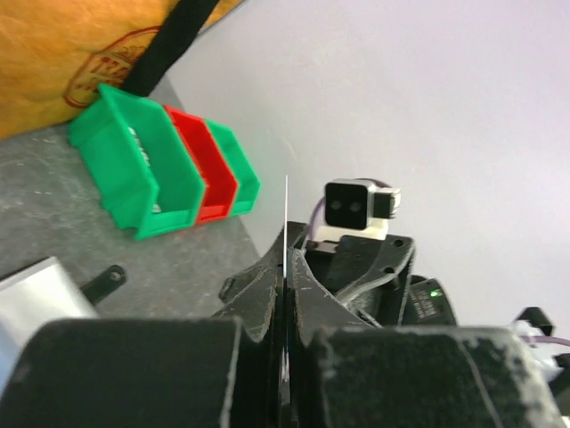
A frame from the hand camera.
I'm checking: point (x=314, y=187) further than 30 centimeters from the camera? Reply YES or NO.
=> YES
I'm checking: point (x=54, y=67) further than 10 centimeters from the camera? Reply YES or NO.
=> YES
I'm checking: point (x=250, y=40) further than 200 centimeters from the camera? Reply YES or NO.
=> NO
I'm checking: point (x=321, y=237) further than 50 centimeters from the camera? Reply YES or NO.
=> NO
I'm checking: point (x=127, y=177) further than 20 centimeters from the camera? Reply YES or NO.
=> YES
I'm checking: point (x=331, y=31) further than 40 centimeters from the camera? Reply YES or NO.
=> YES
